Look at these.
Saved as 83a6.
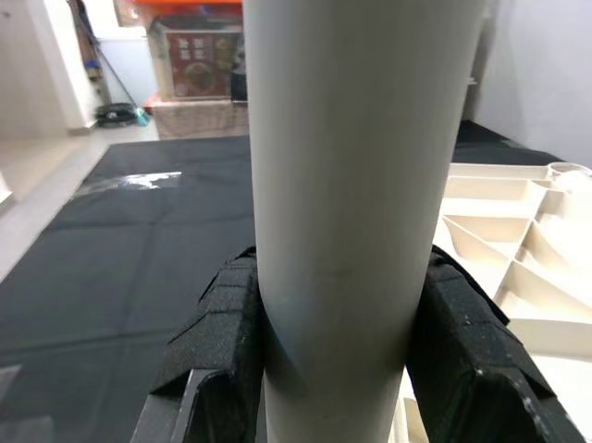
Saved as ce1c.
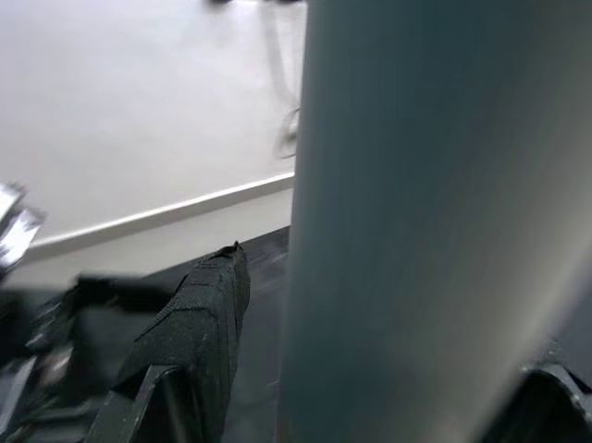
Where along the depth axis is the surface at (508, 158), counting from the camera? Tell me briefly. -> The depth of the surface at (508, 158) is 4.7 centimetres.
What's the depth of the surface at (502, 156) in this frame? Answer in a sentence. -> The surface at (502, 156) lies at roughly 4.7 centimetres from the camera.
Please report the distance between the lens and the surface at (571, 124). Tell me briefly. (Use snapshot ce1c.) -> The depth of the surface at (571, 124) is 4.5 centimetres.
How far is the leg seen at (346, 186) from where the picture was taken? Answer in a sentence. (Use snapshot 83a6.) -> Judging by eye, the leg seen at (346, 186) is 5.6 centimetres from the camera.
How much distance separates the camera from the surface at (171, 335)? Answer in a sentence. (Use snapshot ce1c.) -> Relative to the camera, the surface at (171, 335) sits at a depth of 6.4 centimetres.
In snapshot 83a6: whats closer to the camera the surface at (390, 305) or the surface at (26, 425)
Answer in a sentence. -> From the camera's viewpoint, the closer of the surface at (390, 305) and the surface at (26, 425) is the surface at (390, 305).
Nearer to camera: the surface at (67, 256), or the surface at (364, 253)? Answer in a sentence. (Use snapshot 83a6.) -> The nearer to the camera, of the surface at (67, 256) and the surface at (364, 253), is the surface at (364, 253).
